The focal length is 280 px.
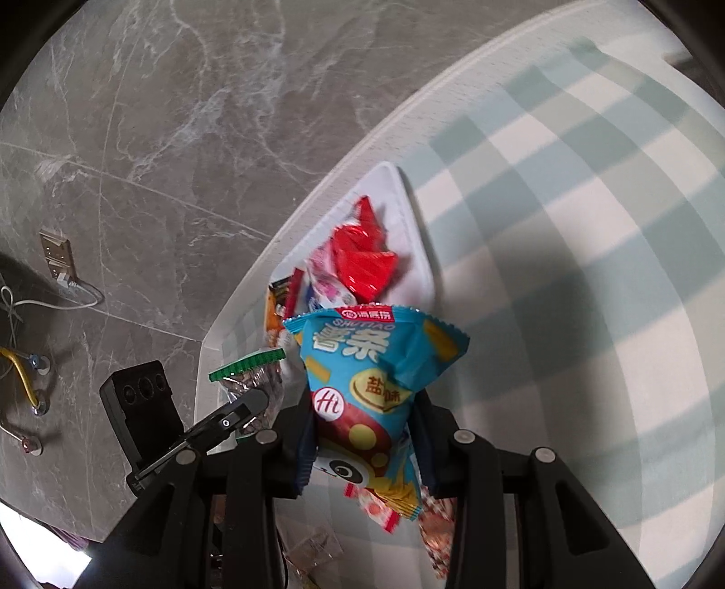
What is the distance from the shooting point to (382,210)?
29.5cm

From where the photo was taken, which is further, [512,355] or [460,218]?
[460,218]

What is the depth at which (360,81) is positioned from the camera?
20.7cm

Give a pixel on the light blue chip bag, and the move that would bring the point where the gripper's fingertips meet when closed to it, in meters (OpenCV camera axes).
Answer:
(376, 376), offset (0.003, -0.016, -0.041)

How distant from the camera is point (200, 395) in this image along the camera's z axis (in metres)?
0.608

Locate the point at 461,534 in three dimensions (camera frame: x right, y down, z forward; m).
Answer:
(0.022, 0.049, 0.044)

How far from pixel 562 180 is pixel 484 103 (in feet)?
0.443

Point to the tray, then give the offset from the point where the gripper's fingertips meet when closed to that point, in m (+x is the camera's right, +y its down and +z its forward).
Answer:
[417,244], offset (0.039, -0.087, 0.074)

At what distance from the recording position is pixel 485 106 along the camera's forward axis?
8.15 inches

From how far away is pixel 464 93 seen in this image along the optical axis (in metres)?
0.204

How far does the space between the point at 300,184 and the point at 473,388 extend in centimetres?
29.8

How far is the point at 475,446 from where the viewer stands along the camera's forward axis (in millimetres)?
71

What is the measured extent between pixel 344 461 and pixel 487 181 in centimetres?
22.7

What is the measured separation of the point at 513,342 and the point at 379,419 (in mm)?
116

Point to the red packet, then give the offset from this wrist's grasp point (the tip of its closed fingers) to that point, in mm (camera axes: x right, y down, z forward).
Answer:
[362,253], offset (-2, -85, 100)

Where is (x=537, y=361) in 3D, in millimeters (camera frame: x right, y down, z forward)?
(105, 30, 142)

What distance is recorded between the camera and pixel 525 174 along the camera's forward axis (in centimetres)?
17.2

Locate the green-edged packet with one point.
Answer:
(249, 376)

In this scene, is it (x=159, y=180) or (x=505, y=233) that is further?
(x=159, y=180)

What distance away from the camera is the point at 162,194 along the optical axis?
28.0 centimetres

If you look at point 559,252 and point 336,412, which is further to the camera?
point 559,252
